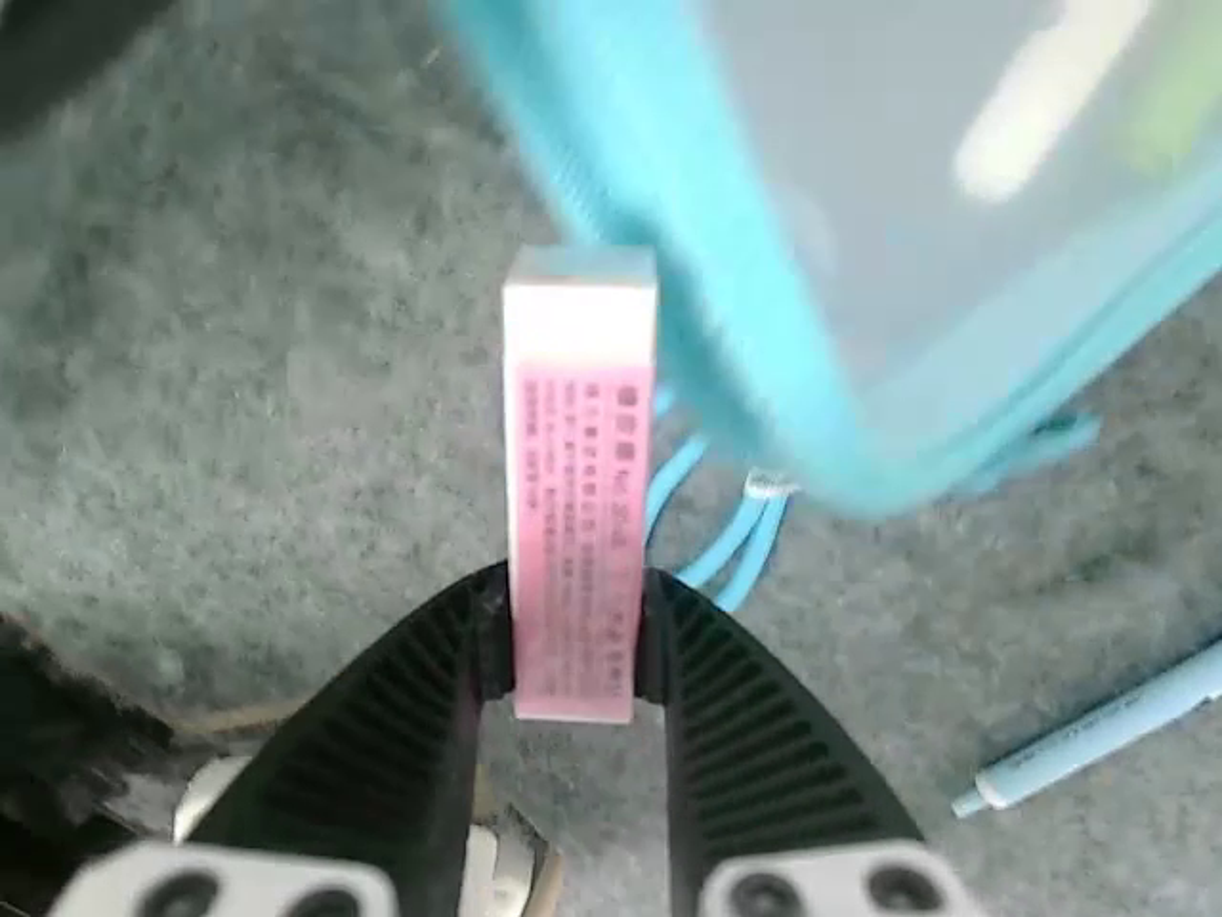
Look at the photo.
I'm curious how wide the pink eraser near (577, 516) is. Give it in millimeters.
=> About 18 millimeters
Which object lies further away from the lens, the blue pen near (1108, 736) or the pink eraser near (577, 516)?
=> The blue pen
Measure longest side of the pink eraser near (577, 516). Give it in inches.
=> About 2.7 inches
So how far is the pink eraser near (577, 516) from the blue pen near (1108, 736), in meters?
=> About 0.185 meters
